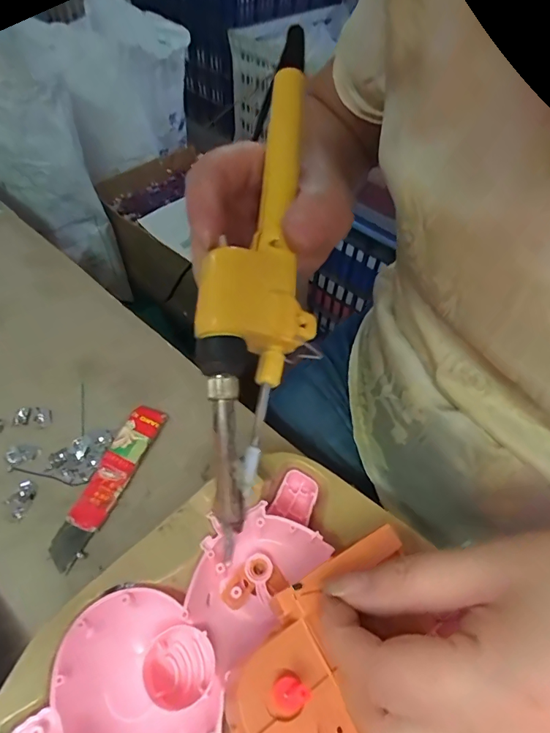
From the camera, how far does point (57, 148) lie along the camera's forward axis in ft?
2.01

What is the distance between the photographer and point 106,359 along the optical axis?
34.0 centimetres

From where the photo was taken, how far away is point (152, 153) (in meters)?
0.90

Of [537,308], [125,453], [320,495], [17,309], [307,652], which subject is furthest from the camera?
[17,309]

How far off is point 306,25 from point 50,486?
5.075ft

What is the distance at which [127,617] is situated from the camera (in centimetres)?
20.3

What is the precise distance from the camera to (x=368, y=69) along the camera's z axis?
286mm

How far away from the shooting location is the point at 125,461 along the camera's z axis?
0.28 meters

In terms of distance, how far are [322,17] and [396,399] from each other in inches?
59.49

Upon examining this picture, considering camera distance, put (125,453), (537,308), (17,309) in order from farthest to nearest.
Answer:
(17,309) → (125,453) → (537,308)

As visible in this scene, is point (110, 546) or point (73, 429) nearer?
point (110, 546)

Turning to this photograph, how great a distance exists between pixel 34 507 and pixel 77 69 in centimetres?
55.1

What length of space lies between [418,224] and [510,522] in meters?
0.19

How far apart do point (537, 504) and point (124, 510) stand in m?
0.25

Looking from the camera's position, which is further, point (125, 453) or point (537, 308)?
point (125, 453)

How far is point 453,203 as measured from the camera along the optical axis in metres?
0.23

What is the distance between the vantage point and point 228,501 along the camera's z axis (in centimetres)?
16.0

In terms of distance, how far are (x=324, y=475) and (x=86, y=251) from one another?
65.0cm

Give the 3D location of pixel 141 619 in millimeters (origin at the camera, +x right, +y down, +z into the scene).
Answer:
(-62, 117, 205)

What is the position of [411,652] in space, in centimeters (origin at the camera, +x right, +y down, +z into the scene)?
(4.1, 8.5, 13.3)

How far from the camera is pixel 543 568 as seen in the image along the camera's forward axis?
142mm

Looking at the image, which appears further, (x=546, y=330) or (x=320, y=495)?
(x=320, y=495)

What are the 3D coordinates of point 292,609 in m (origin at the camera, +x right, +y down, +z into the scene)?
(0.007, 0.095, 0.173)
